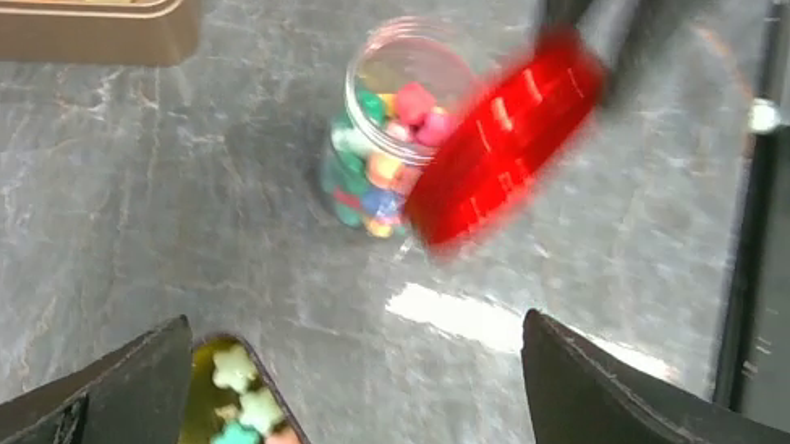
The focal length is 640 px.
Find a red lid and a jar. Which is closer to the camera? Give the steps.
Red lid: at (523, 119), depth ~ 13.5 cm
Jar: at (408, 78), depth ~ 30.8 cm
Compare the depths: 13.5 < 30.8
Closer to the camera: red lid
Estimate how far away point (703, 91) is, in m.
0.43
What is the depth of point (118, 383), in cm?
10.6
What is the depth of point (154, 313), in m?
0.35
